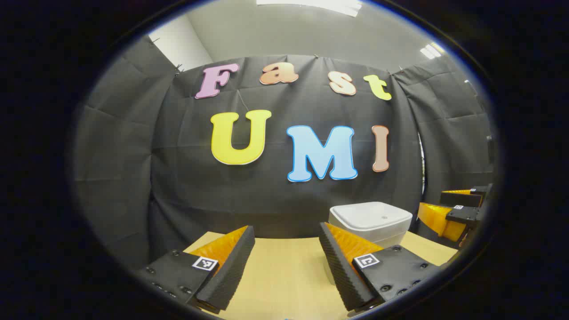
Do you think pixel [403, 146] or pixel [176, 212] is closer to the camera?
pixel [176, 212]

What's the depth to pixel [191, 85]? A rough figure will do.
80 cm

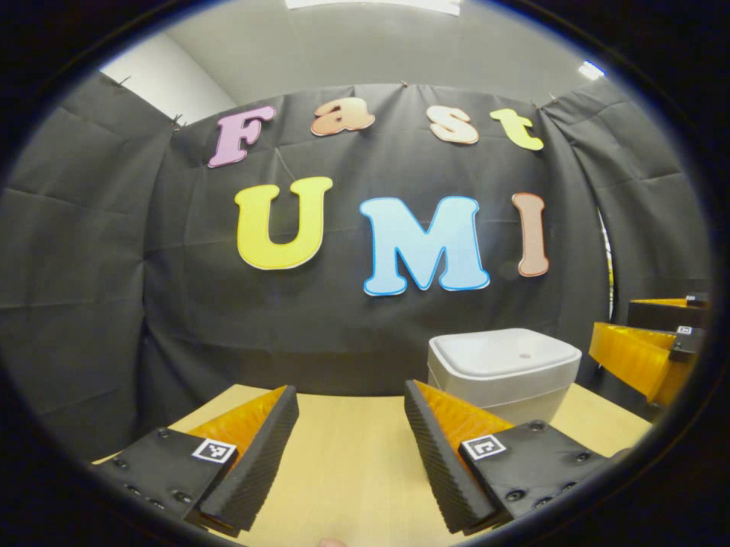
Do you think pixel [512, 209] or pixel [484, 374] is closer to the camera?
pixel [484, 374]

What's the depth to the black cloth wall at [204, 304]? A rough figure will do.
75 cm

